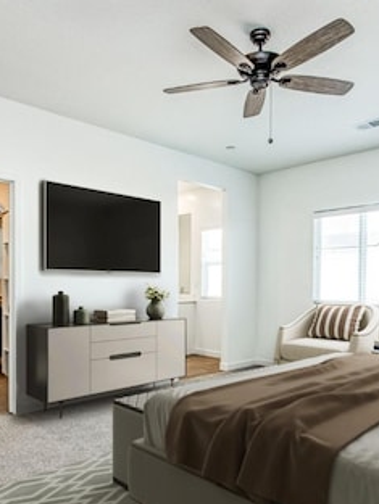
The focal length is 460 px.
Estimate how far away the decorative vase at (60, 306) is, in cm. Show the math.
Endpoints: (61, 290), (60, 327)
Physical span ≈ 31.1 cm
Span in the image = √((61 - 60)² + (327 - 290)²) = 37 px
Distance from the camera = focal length × physical span / span in the image = 460 × 31.1 / 37 = 386.6 cm
